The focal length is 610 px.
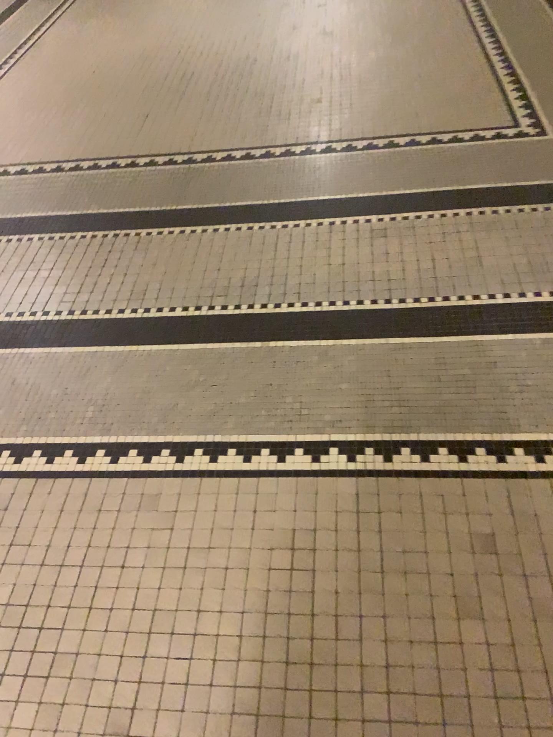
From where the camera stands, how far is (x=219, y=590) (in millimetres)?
1201

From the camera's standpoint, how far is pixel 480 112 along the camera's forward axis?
2.50m

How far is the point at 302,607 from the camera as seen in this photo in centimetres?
116

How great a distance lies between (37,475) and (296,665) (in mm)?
758

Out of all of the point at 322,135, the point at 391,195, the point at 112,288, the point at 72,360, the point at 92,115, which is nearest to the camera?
the point at 72,360

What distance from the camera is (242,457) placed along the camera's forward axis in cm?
142

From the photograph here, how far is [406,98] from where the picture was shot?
8.79 ft

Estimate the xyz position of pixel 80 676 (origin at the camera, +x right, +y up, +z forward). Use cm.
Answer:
(-36, -58, 112)

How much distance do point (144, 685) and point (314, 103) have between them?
2444 mm

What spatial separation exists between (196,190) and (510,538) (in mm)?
1670

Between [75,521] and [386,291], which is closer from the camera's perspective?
[75,521]

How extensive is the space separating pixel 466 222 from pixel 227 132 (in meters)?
1.20

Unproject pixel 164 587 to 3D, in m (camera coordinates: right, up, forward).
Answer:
(-0.22, -0.45, 1.22)

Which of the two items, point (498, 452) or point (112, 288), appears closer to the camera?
point (498, 452)

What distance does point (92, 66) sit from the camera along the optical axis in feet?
11.3

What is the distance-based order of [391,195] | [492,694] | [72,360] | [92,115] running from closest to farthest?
[492,694]
[72,360]
[391,195]
[92,115]

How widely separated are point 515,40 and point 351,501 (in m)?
2.69

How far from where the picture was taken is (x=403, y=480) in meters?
1.33

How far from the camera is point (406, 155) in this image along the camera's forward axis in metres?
2.33

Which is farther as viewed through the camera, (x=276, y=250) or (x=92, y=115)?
(x=92, y=115)

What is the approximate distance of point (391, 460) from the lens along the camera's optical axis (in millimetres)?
1363

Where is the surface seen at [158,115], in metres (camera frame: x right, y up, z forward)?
(-0.55, 1.15, 2.87)

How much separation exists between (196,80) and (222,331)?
1.97 meters
